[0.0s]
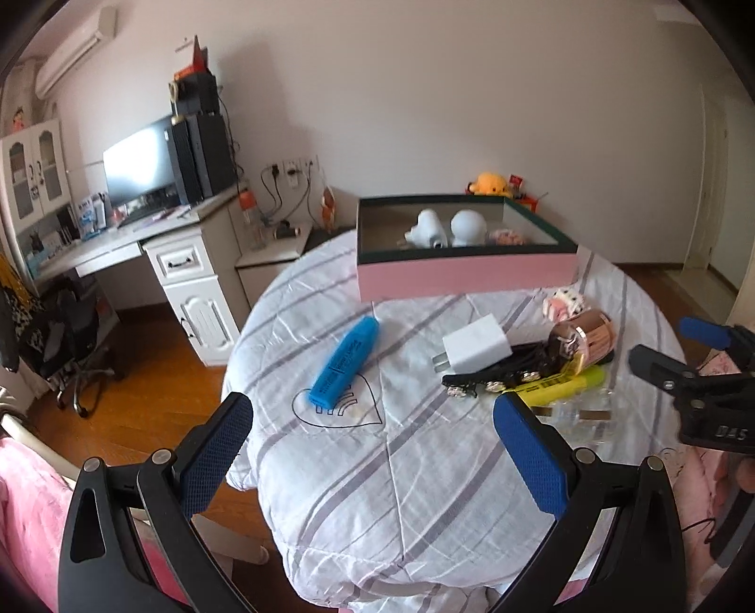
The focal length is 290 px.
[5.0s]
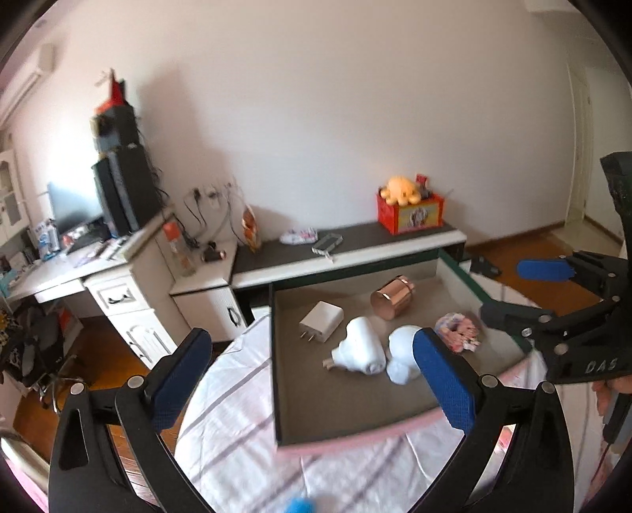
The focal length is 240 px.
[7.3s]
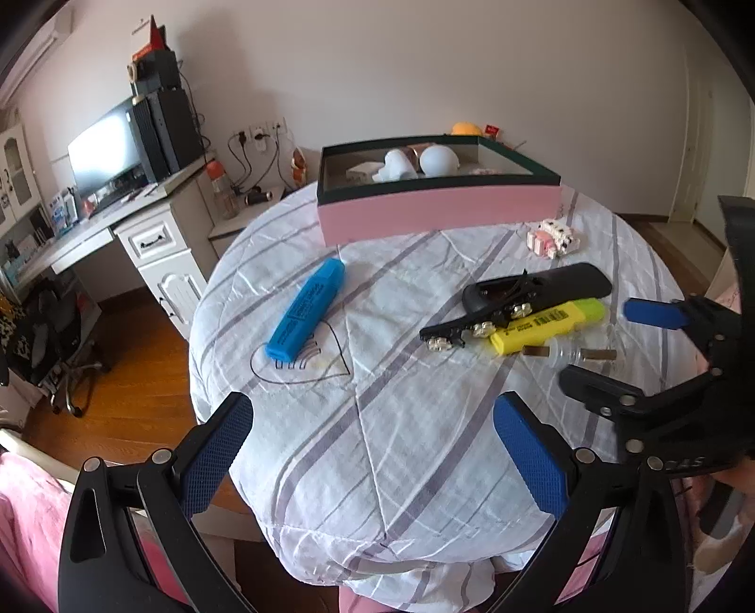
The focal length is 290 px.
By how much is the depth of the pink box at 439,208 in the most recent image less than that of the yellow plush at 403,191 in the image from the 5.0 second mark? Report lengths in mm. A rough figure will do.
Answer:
809
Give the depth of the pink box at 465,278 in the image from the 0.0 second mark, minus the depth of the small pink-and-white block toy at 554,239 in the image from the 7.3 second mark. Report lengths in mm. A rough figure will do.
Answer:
76
